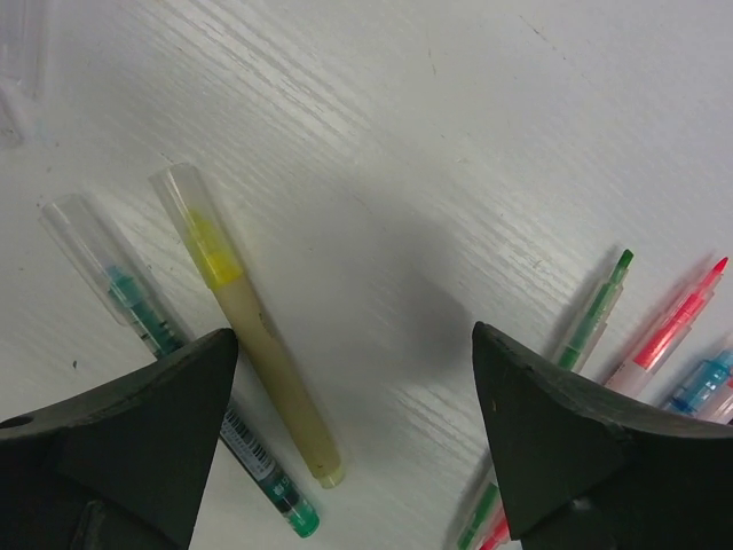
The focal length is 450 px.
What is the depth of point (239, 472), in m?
0.163
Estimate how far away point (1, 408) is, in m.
0.155
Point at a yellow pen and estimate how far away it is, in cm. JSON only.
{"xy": [179, 186], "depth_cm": 14.2}
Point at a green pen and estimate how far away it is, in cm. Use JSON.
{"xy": [586, 329], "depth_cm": 15.4}
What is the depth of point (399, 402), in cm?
15.9
